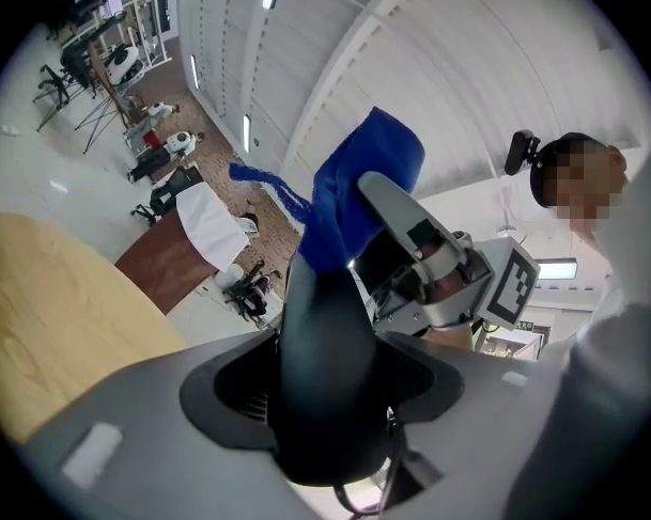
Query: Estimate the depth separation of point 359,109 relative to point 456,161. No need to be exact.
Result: It's 0.3 meters deeper.
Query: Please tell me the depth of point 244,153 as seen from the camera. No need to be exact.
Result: Maybe 3.6 meters.
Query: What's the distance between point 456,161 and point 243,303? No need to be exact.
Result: The distance is about 4.1 meters.
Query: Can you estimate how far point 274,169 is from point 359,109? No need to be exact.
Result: Best guess: 2.8 meters.
